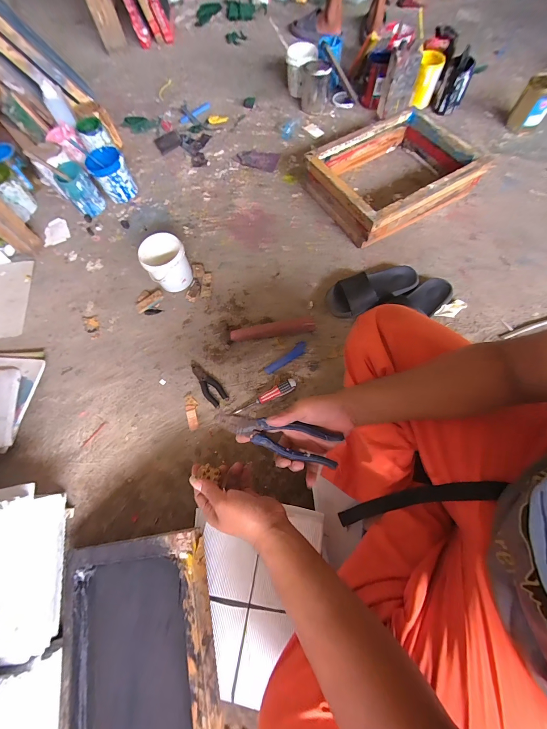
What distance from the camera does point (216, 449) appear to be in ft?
2.308

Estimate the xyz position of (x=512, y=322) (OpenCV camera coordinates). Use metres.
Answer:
(0.624, -0.109, 0.742)

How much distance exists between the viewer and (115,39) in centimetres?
118.6

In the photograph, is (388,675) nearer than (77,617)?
Yes

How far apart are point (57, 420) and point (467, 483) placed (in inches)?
35.43

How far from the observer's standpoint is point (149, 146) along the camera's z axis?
3.489ft

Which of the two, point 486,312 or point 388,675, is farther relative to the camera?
point 486,312

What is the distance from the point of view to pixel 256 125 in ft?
3.533

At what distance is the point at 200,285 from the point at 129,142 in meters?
0.719

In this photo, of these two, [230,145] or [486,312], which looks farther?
[230,145]

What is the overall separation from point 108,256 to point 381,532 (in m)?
1.045

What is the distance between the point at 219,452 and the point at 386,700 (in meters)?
0.509

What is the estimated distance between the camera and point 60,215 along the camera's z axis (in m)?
0.970

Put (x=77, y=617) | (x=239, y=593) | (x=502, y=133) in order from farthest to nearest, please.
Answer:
1. (x=502, y=133)
2. (x=77, y=617)
3. (x=239, y=593)

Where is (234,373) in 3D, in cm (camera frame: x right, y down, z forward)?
(-10.4, 2.4, 76.9)

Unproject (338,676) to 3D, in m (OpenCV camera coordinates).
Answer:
(0.062, 0.295, 0.269)

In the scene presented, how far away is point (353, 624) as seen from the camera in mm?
296

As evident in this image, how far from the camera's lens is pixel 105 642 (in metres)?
0.554

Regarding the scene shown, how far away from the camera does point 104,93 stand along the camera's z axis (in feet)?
3.802

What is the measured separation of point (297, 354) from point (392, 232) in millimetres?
484

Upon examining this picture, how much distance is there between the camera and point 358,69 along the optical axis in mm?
959

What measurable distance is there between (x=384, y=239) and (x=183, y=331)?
66.3 centimetres

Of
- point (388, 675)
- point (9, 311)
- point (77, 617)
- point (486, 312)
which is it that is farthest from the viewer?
point (9, 311)
